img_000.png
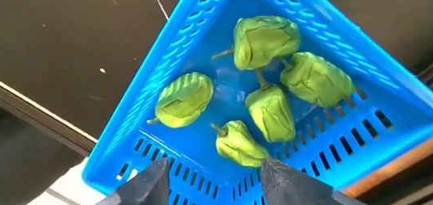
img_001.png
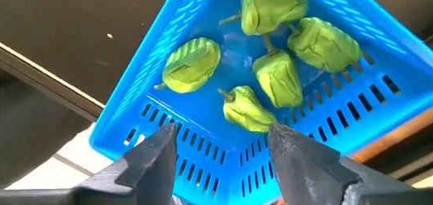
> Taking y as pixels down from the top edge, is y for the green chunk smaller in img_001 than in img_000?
Yes.
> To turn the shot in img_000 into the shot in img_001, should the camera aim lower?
Yes.
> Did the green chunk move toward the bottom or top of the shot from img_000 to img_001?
Top.
